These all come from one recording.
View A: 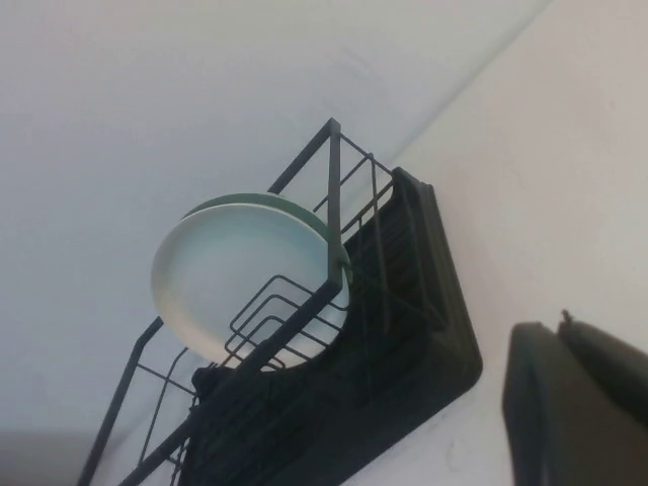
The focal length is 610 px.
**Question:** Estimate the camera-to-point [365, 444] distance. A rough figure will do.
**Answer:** 18 inches

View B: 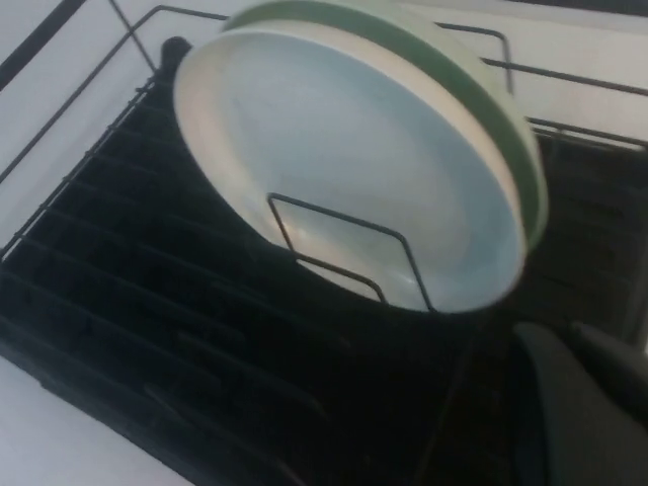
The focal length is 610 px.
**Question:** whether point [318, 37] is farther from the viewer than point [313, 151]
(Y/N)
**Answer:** N

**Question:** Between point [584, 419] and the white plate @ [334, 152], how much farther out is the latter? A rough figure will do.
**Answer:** 9 inches

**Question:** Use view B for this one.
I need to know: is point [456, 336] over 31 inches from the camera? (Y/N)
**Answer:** N

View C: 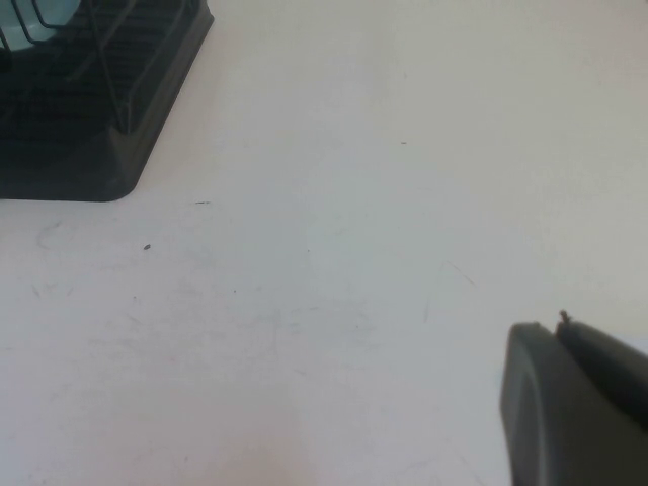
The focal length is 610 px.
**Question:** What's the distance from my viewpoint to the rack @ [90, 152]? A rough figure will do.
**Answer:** 14 inches

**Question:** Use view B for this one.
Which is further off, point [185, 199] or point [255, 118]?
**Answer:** point [185, 199]

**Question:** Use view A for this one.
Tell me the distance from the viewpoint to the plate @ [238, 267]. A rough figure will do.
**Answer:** 23 inches

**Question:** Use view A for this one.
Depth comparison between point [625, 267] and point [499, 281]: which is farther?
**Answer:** point [499, 281]

